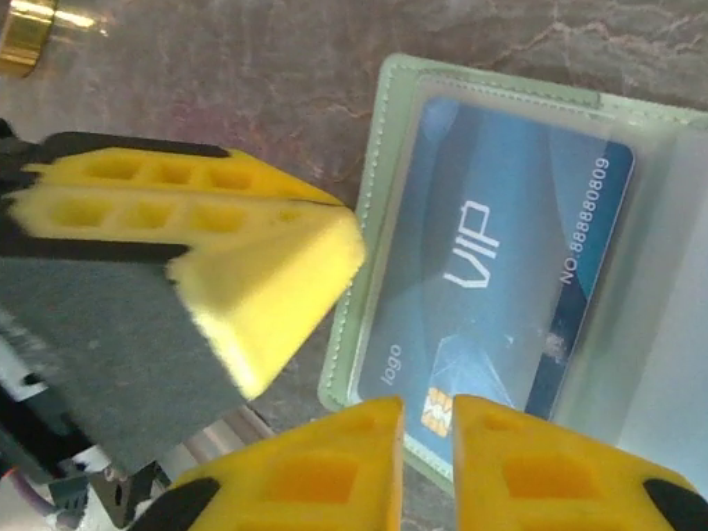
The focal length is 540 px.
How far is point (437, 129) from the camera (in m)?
0.136
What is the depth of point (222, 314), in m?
0.096
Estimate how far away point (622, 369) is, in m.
0.109
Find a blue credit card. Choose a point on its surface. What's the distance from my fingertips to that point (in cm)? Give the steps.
Where the fingertips would meet: pixel (430, 421), depth ≈ 9.3 cm
Blue credit card: pixel (513, 197), depth ≈ 12.4 cm
Forward = object depth − fingertip depth = 12.4 − 9.3 = 3.1 cm
Right of the fingertips ≈ 1.9 cm
Down from the fingertips ≈ -4.0 cm
Straight-line distance = √(forward² + right² + down²) = √(3.1² + 1.9² + (-4.0)²) = 5.4 cm
